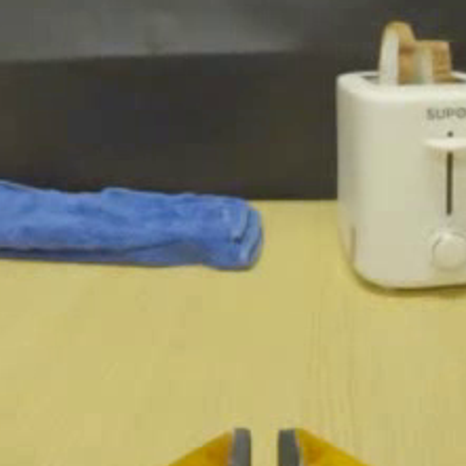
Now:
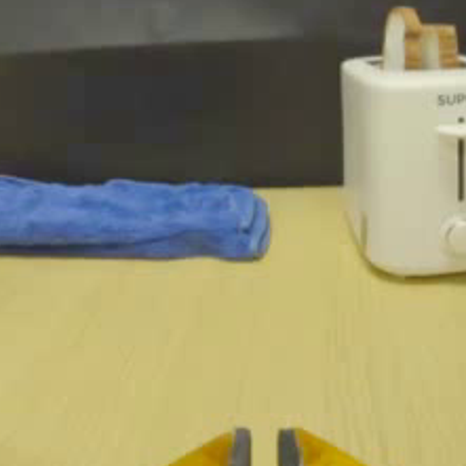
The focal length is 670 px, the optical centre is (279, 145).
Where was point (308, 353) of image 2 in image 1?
[289, 360]
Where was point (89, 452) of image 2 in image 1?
[66, 449]
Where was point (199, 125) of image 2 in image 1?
[196, 136]
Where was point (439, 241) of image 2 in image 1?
[426, 254]
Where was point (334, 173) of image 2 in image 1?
[328, 187]
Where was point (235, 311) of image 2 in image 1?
[223, 318]
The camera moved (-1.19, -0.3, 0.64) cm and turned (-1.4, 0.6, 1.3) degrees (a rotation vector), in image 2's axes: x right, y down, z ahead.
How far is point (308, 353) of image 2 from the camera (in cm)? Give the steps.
In image 1: (289, 360)
Lens distortion: too large to triangulate
Depth by eye ≈ 38.1 cm
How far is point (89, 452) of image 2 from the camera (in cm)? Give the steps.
In image 1: (66, 449)
Lens distortion: too large to triangulate
Depth by eye ≈ 28.0 cm
